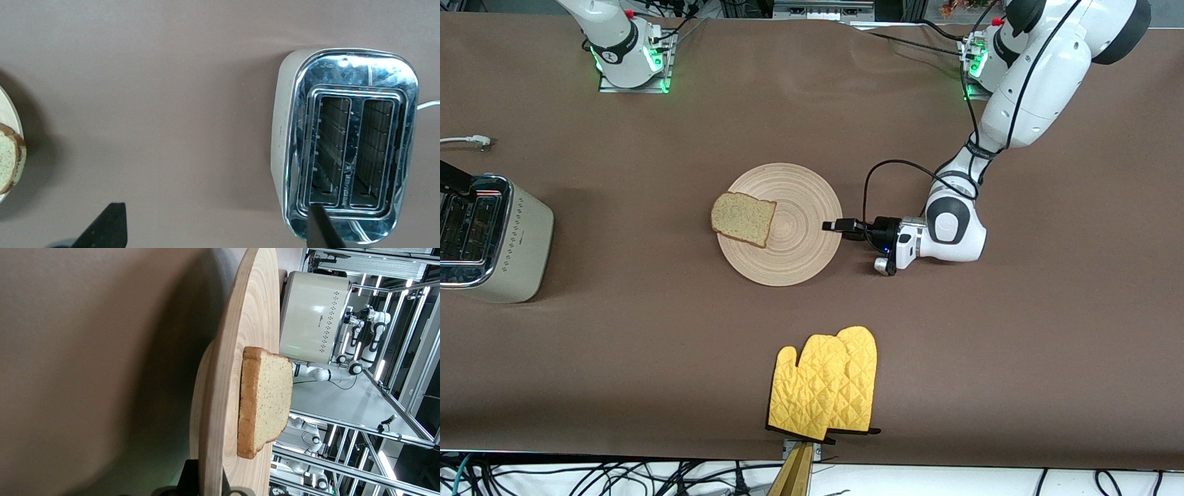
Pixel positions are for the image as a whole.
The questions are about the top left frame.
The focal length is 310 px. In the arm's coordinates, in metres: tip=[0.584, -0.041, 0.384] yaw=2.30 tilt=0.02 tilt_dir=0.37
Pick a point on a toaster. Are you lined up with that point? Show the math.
Toaster: at (349, 146)
Going straight down, the gripper lands at: (233, 104)
Error right in the picture ≈ 0.145 m
Error up in the picture ≈ -0.029 m
Picture right, in the arm's axes = (cos(yaw), sin(yaw)) = (cos(2.30), sin(2.30)) = (-0.666, 0.746)
Picture up, in the arm's axes = (-sin(yaw), cos(yaw)) = (-0.746, -0.666)
Move = error right × picture right + error up × picture up = 0.145 × (-0.666, 0.746) + (-0.029) × (-0.746, -0.666) = (-0.075, 0.127) m
Goal = tip + move = (0.584, -0.041) + (-0.075, 0.127) = (0.509, 0.086) m
Distance to move = √((-0.075)² + 0.127²) = 0.147 m
Lined up (within 0.02 m)? 0.147 ≥ 0.02, so no
